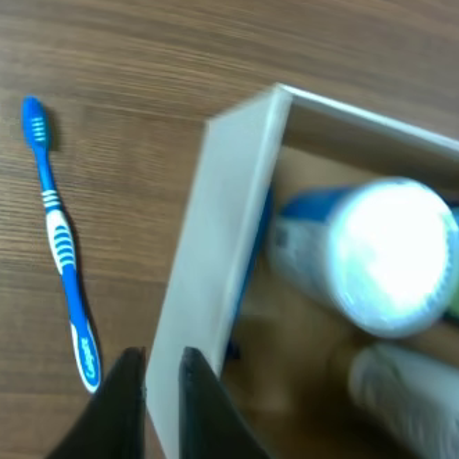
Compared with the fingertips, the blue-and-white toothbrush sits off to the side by 77 mm left.
